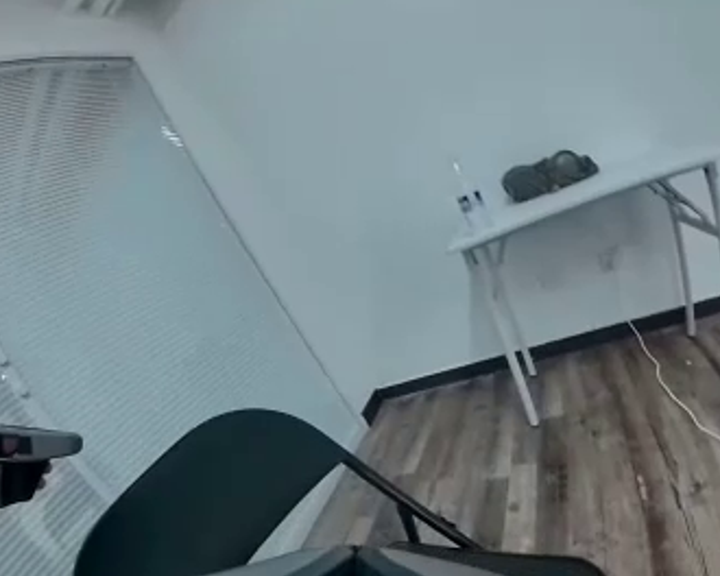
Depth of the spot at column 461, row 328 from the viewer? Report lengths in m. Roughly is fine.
~1.6 meters
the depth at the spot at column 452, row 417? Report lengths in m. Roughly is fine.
~1.4 meters
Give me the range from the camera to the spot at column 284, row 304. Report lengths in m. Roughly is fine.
~1.7 meters
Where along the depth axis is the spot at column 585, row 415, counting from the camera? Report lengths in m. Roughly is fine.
~1.0 meters
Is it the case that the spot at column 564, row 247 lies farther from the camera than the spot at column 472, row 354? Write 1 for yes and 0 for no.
0
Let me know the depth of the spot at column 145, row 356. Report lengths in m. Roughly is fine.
~1.0 meters
